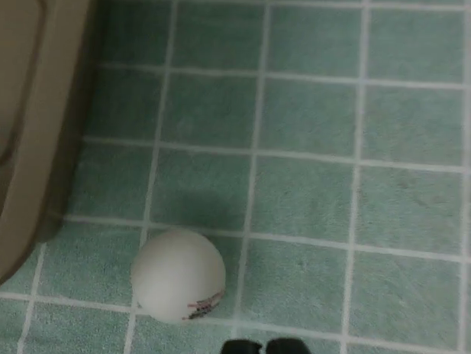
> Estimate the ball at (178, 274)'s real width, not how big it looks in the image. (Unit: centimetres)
The ball at (178, 274): about 4.0 centimetres.
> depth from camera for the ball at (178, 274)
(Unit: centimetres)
The depth is 28.2 centimetres.
